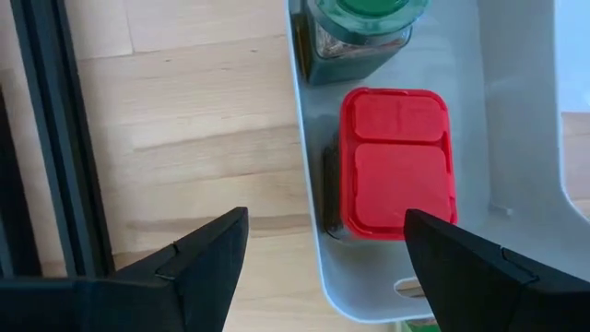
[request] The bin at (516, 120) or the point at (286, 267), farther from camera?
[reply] The point at (286, 267)
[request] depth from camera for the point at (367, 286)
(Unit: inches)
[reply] Approximately 6.6 in
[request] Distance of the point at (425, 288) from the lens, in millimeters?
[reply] Approximately 91 mm
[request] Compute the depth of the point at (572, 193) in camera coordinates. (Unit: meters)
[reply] Approximately 0.218 m
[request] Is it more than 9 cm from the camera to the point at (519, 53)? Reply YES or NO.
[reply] YES
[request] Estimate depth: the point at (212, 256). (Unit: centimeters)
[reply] Approximately 7.5 cm
